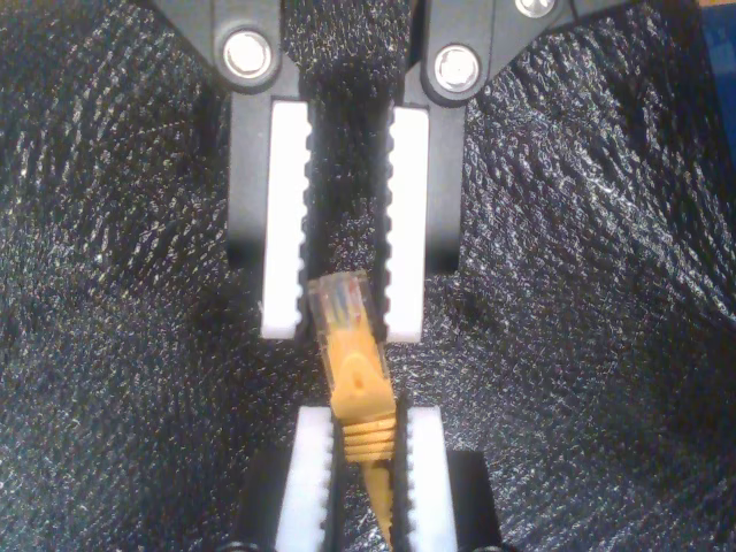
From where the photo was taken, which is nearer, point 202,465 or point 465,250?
point 202,465

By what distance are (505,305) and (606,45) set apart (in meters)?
0.192

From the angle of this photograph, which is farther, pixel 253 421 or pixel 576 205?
pixel 576 205

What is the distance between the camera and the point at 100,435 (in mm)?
415

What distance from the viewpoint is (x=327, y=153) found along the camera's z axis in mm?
454

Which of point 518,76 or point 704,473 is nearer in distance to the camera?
point 704,473

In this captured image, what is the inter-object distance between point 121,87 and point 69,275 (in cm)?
12.5

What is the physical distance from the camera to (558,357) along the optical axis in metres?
0.438

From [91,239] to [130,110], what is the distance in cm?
8.7

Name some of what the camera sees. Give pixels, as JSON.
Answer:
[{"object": "cable", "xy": [354, 381]}]

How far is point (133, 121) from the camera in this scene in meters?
0.451

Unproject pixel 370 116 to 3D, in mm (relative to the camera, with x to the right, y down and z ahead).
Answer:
(-4, -103, 459)

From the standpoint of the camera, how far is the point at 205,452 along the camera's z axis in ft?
1.361

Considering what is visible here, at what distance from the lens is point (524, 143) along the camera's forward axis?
1.516 ft

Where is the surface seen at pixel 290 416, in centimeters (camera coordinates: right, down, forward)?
(-5.2, 8.6, 42.2)

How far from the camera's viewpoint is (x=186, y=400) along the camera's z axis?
1.380 feet

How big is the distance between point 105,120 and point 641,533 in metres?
0.415

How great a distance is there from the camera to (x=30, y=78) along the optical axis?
17.80 inches
